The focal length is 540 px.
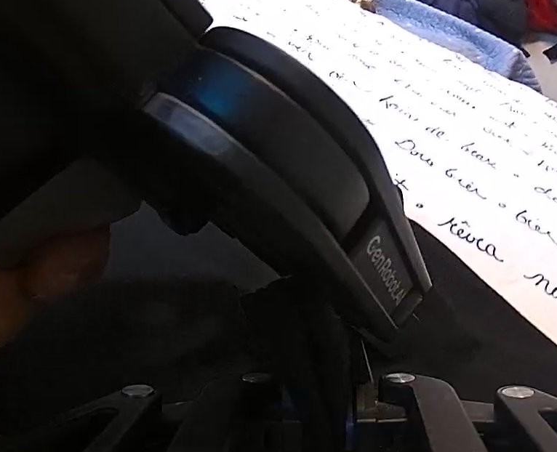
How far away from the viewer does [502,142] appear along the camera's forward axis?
1.547 feet

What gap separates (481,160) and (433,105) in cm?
11.7

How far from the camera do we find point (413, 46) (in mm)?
720

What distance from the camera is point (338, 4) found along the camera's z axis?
0.847m

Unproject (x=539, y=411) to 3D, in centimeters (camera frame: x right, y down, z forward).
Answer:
(4.1, 3.0, 7.7)

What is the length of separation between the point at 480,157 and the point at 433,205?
0.124 meters

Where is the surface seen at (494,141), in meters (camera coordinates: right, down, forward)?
(0.195, -0.078, 0.465)

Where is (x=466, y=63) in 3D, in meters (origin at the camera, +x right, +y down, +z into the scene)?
(0.267, -0.236, 0.732)

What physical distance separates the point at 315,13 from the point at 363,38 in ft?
0.347

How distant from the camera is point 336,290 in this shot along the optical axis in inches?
3.98

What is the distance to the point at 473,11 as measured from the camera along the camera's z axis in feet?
6.010

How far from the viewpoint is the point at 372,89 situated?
1.629 feet

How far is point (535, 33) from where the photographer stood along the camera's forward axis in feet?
6.065

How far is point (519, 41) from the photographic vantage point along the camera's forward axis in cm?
185.1

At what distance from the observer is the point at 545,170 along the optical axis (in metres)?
0.440
